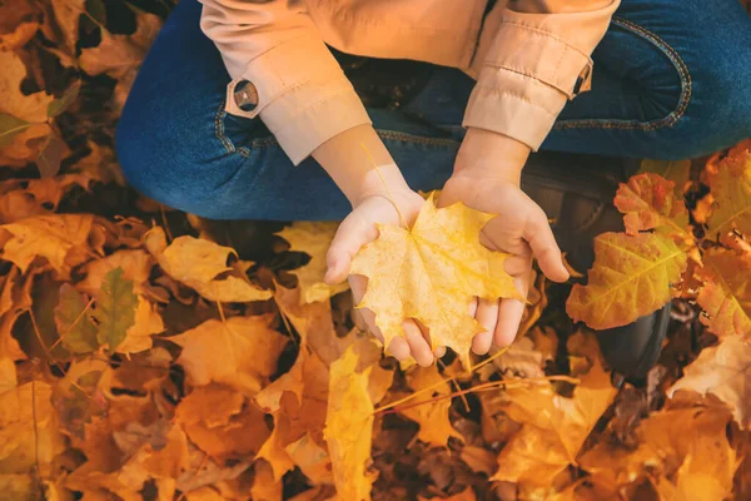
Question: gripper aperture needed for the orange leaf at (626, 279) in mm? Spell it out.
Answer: seventy-seven millimetres

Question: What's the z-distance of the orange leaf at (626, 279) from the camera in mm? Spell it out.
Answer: seven hundred ten millimetres

